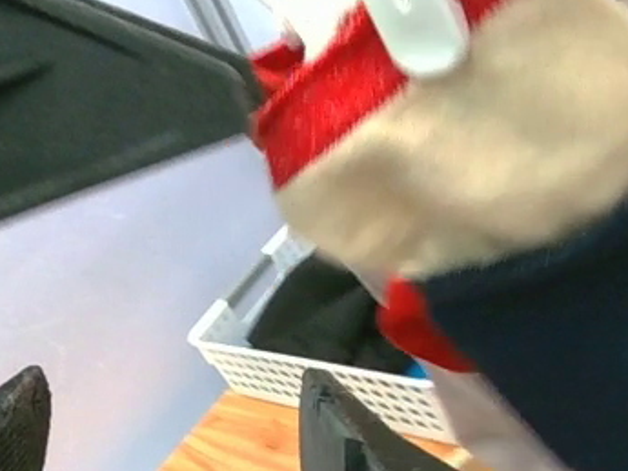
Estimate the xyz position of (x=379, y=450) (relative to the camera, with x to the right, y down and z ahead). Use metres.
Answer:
(0.008, 0.028, 0.103)

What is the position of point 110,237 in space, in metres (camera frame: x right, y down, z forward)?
(-0.204, 0.002, 0.764)

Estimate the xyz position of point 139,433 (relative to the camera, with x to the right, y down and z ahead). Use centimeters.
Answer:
(-18.2, 20.6, 78.8)

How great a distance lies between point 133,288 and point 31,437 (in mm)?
675

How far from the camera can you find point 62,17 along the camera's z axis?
129 mm

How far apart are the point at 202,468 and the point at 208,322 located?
0.145m

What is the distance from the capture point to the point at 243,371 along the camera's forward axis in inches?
29.95

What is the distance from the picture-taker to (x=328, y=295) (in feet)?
2.457

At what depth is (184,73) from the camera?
13.2 centimetres

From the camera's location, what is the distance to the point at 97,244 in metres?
0.753

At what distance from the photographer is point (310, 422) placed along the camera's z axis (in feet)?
0.437

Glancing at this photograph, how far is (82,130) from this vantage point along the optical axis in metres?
0.133

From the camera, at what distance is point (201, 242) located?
84.5cm

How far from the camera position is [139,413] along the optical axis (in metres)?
0.790
